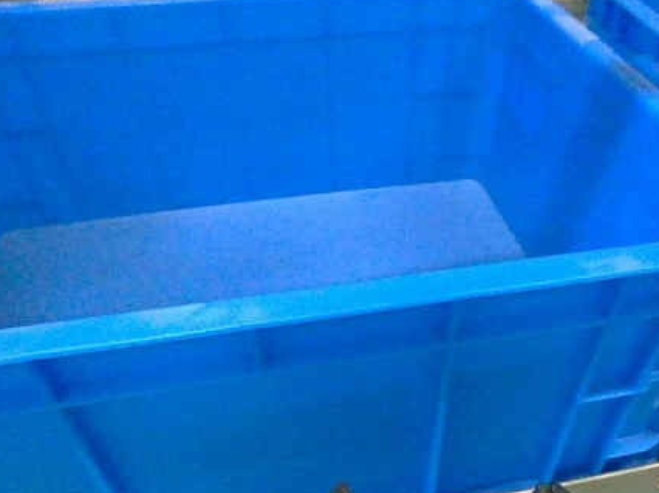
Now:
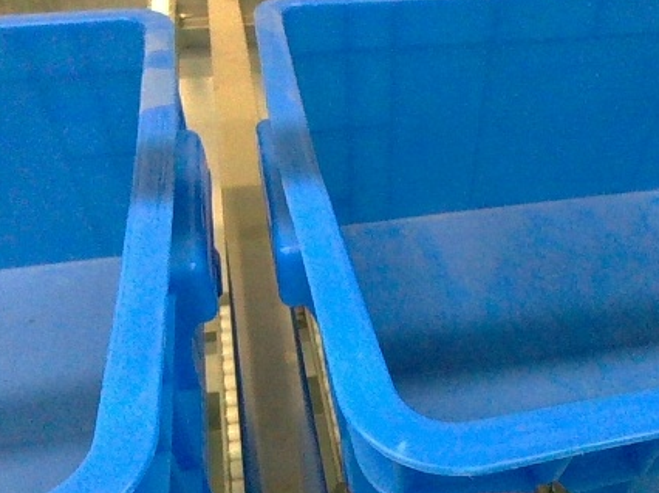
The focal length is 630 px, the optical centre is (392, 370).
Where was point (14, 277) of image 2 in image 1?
[343, 200]
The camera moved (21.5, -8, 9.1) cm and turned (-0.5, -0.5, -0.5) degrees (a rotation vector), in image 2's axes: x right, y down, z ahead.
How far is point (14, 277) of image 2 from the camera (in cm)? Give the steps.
In image 1: (343, 200)
Lens distortion: small
Without the rotation = (343, 200) rotated by (0.5, 0.5, 0.5) degrees = (350, 194)
Disparity in x = 350 - 14 = 336 px
Pixels from centre = 350 - 392 = -42 px
Depth = (focal length * move right - pixels from centre * move ahead) / disparity = (630 * 21.5 - (-42) * 9.1) / 336 = (13545 - (-382.2)) / 336 = 13927.2 / 336 = 41.5 cm
